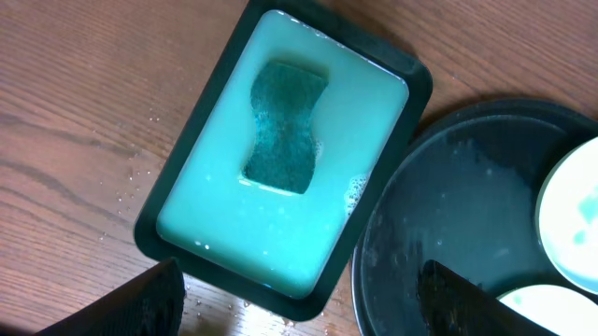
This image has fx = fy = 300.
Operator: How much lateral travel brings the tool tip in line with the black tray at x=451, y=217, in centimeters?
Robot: Roughly 16 centimeters to the right.
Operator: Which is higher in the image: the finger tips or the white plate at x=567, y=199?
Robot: In the image, the white plate at x=567, y=199 appears higher than the finger tips.
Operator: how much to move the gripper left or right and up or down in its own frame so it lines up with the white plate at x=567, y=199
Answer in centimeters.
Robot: Move the gripper 30 centimeters to the right and 11 centimeters down.
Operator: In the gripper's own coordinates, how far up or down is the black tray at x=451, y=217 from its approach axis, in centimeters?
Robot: The TCP, moving up or down in the gripper frame to center on the black tray at x=451, y=217, needs to go 12 centimeters down.
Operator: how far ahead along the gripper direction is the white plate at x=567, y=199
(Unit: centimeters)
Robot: Something like 22 centimeters.
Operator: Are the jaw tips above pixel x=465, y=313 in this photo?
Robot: Yes.
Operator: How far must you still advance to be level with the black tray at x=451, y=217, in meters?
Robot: 0.20 meters more.
